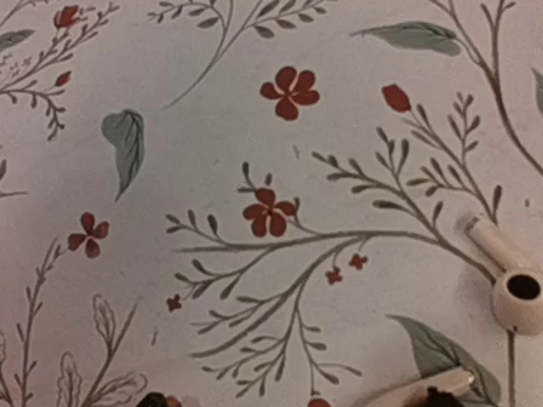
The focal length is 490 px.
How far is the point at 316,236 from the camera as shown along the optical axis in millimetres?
117

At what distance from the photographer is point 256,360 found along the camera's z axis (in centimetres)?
10.8

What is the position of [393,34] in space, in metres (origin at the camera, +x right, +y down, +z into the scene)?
(0.036, -0.050, 0.135)

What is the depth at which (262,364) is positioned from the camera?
0.108m

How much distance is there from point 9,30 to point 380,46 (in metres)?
0.140

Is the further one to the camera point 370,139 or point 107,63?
point 107,63

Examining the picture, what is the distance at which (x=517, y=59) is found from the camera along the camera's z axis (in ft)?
0.412

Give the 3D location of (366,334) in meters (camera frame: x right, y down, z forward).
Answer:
(0.021, 0.030, 0.107)

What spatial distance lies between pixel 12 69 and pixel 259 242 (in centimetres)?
11.4

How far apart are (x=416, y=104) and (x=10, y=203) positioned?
12.2 cm

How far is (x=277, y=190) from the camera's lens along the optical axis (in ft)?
0.402

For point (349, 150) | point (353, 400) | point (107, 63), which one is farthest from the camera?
point (107, 63)

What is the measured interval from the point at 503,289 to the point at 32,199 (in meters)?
0.127

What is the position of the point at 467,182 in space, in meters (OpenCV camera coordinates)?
(0.049, -0.005, 0.115)

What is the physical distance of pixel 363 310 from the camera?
10.9 centimetres

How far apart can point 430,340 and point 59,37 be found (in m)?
0.153

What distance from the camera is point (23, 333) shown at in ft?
0.390

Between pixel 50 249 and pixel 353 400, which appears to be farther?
pixel 50 249

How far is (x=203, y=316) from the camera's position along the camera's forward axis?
4.48 inches

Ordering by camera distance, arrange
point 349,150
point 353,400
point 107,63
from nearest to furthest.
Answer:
1. point 353,400
2. point 349,150
3. point 107,63

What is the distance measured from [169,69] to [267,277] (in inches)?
2.80

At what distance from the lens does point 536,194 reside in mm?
111

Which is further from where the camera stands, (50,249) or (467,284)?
(50,249)
